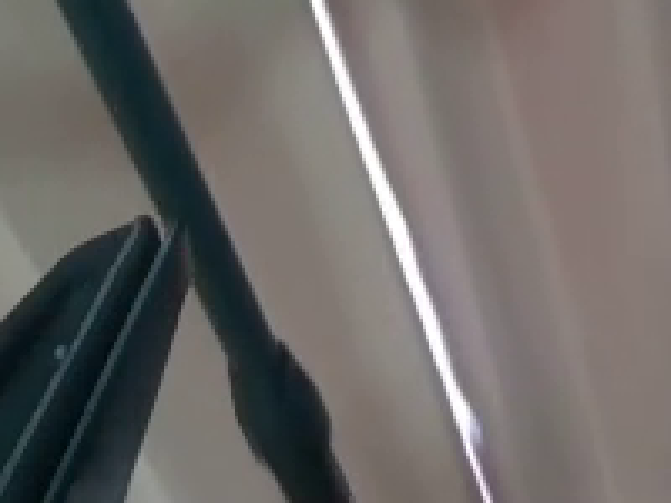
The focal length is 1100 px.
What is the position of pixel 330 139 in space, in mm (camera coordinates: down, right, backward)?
(-70, -1, -684)

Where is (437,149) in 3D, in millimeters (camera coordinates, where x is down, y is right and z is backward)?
(-66, 67, -703)

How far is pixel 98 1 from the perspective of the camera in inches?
13.04

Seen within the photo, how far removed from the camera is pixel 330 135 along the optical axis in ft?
2.241

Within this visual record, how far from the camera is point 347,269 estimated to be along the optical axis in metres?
0.737

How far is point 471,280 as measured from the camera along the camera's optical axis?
76.6cm

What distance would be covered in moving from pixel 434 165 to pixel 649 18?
0.168 m

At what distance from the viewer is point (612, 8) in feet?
2.236

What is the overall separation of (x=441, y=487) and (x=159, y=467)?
0.224 metres

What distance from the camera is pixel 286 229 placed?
714 millimetres

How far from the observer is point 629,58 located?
2.298ft

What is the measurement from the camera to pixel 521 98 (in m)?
0.706

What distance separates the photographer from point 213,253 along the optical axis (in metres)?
0.391

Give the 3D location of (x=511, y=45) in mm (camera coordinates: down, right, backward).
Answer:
(-130, 111, -684)
